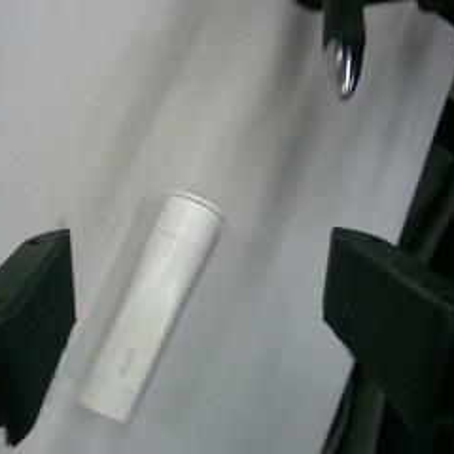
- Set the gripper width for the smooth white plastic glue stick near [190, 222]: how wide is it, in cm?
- 2.1 centimeters
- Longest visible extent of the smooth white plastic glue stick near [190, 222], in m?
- 0.087 meters
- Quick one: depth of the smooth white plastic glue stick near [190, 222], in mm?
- 159 millimeters
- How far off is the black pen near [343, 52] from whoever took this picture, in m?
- 0.109 meters
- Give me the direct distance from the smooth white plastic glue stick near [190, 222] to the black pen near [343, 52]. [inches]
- 3.1 inches
